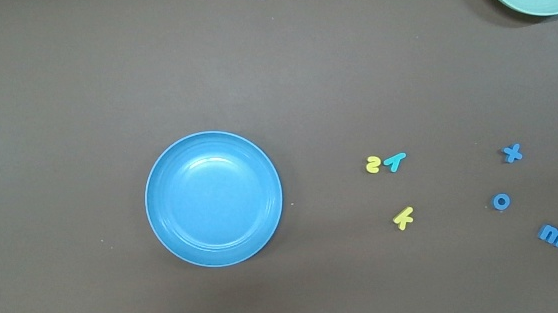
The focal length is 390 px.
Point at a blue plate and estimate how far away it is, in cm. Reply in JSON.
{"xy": [213, 189], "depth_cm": 57.4}
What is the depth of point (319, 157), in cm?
57.8
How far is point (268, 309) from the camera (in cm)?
59.5
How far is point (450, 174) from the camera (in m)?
0.58
